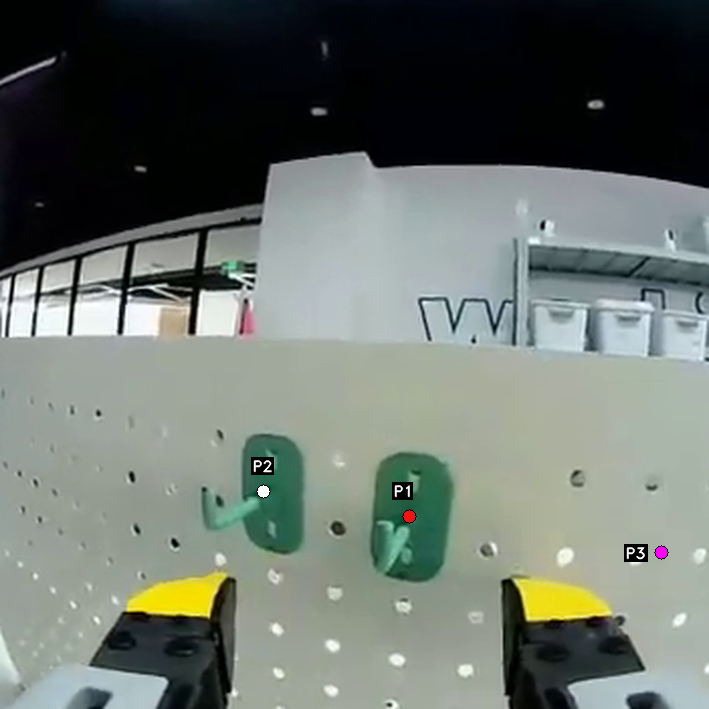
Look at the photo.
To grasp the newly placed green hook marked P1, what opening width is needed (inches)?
approx. 1.0 inches
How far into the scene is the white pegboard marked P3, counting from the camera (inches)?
approx. 4.2 inches
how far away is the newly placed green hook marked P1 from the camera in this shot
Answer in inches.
approx. 5.3 inches
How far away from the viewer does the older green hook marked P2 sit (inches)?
approx. 5.9 inches
